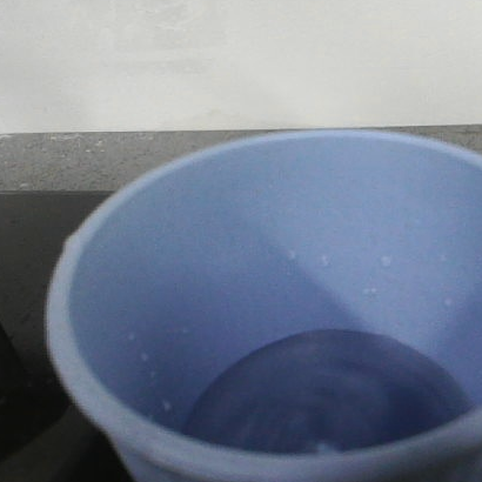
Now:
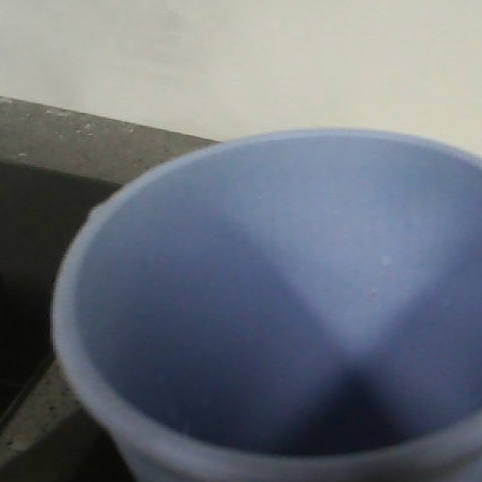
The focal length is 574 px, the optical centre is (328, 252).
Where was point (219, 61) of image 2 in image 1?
[238, 25]
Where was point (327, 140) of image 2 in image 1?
moved
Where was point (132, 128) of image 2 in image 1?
[151, 136]
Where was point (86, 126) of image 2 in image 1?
[97, 143]
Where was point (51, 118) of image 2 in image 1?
[56, 143]
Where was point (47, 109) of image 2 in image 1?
[52, 136]
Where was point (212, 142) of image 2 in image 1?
[248, 133]
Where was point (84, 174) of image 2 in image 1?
[98, 192]
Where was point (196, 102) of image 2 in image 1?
[220, 86]
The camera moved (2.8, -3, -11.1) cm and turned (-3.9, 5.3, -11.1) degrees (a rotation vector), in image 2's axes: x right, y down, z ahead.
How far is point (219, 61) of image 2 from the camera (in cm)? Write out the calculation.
Same point in image 1: (238, 25)
Lens distortion: small
Without the rotation = (238, 25) rotated by (3.9, -5.3, 11.1) degrees = (231, -44)
Disparity in y = -44 - 61 = -105 px
Pixels from centre = -44 - 252 = -296 px
Depth = (focal length * move down - pixels from centre * move ahead) / disparity = (574 * (-3) - (-296) * (-11.1)) / (-105) = (-1722 - 3285.6) / (-105) = -5007.6 / (-105) = 47.7 cm
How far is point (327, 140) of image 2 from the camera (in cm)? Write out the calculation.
Same point in image 1: it moved, so can't triangulate
Depth by eye ~ 11.4 cm
